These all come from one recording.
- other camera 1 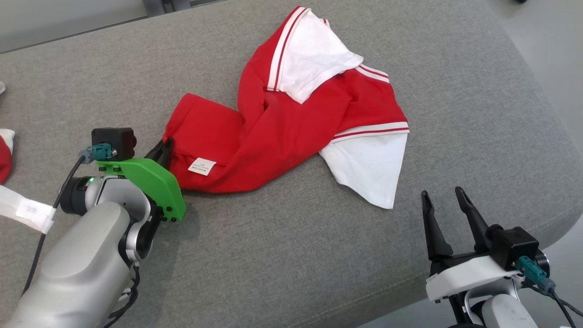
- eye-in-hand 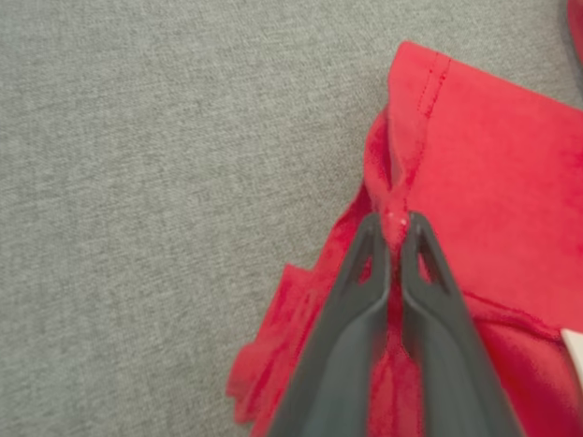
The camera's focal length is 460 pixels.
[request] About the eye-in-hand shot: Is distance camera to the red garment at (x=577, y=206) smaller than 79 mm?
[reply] no
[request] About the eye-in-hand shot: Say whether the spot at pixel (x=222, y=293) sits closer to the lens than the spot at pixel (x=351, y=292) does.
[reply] no
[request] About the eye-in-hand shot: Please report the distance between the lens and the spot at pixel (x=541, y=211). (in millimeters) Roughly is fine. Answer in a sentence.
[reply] The spot at pixel (x=541, y=211) lies at roughly 130 mm from the camera.
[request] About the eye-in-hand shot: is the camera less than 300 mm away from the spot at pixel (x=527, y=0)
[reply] yes
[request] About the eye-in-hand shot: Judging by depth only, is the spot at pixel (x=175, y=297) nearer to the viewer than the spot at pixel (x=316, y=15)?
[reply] yes
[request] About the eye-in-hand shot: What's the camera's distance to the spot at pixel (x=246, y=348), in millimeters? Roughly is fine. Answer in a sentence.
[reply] The distance between the lens and the spot at pixel (x=246, y=348) is 119 mm.
